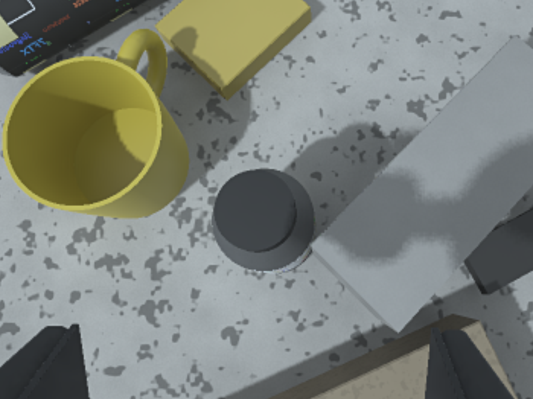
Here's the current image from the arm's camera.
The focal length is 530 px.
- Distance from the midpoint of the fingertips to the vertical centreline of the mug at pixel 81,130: 12.2 cm
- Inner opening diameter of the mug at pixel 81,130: 6.6 cm
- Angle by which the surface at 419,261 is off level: 0°
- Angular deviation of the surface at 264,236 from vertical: 90°
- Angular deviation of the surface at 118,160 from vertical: 90°
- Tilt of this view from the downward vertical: 11°
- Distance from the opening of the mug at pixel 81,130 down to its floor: 5.7 cm
